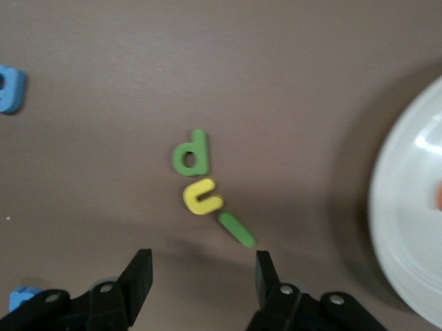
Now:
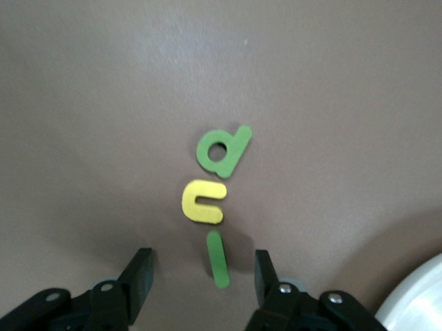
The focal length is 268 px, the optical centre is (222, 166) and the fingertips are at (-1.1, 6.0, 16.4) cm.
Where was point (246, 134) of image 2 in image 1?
[200, 135]
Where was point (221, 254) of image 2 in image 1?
[238, 225]
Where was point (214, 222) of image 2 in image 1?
[219, 207]
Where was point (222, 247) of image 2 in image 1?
[233, 220]
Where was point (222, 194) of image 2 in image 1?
[212, 185]
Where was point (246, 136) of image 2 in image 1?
[201, 136]
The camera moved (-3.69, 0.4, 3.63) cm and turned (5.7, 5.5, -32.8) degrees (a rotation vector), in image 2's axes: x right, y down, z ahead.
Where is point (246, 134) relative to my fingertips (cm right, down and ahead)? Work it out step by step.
Match in image 1: (200, 135)
Lens distortion: small
Corrected for the turn = (200, 135) rotated by (-5.7, -5.5, 32.8) degrees = (188, 146)
Shift in x = 188 - 246 = -58 px
Pixels from centre = 188 - 222 = -34 px
Depth = (focal length · move right - pixels from centre · move ahead) / shift = (268 · (-3.69) - (-34) · 3.63) / (-58) = (-988.92 - (-123.42)) / (-58) = -865.5 / (-58) = 14.9 cm
Right of the camera = (x - centre x) · depth / focal length = (246 - 222) · 14.9 / 268 = 1.3 cm
Down from the camera = (y - centre y) · depth / focal length = (134 - 166) · 14.9 / 268 = -1.8 cm
From the fingertips = (right, down, depth) - fingertips = (1.3, -1.8, 14.9) - (-1.1, 6.0, 16.4) = (2.4, -7.8, -1.5) cm
Between the fingers? no
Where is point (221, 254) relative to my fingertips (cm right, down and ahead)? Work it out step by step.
Match in image 1: (238, 225)
Lens distortion: small
Corrected for the turn = (238, 225) rotated by (-5.7, -5.5, 32.8) degrees = (170, 245)
Shift in x = 170 - 221 = -51 px
Pixels from centre = 170 - 222 = -52 px
Depth = (focal length · move right - pixels from centre · move ahead) / shift = (268 · (-3.69) - (-52) · 3.63) / (-51) = (-988.92 - (-188.76)) / (-51) = -800.16 / (-51) = 15.7 cm
Right of the camera = (x - centre x) · depth / focal length = (221 - 222) · 15.7 / 268 = -0.1 cm
Down from the camera = (y - centre y) · depth / focal length = (254 - 166) · 15.7 / 268 = 5.2 cm
From the fingertips = (right, down, depth) - fingertips = (-0.1, 5.2, 15.7) - (-1.1, 6.0, 16.4) = (1.0, -0.8, -0.7) cm
Between the fingers? yes
